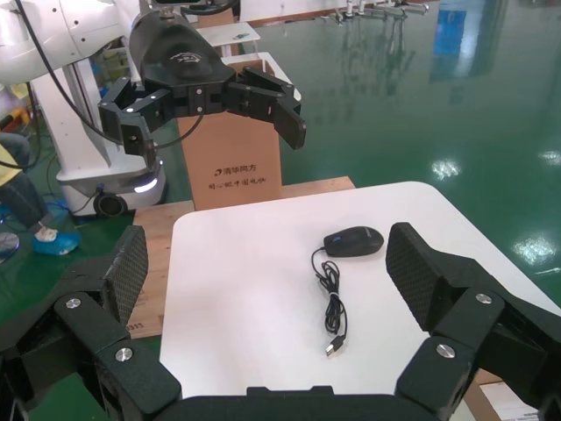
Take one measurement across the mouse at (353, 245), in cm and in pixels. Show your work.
Physical size ≈ 5.2 cm
Opposite edges: (352, 227), (354, 256)
Size in the image = sqrt((354 - 352)^2 + (256 - 227)^2) = 29 px
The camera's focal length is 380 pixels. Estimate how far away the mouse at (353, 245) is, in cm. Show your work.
Distance from the camera = focal length * physical size / size in the image = 380 * 5.2 / 29 = 68.1 cm
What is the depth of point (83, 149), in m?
1.95
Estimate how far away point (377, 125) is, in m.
2.61
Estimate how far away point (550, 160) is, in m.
2.14
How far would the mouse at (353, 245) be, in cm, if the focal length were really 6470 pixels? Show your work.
Distance from the camera = focal length * physical size / size in the image = 6470 * 5.2 / 29 = 1160.1 cm
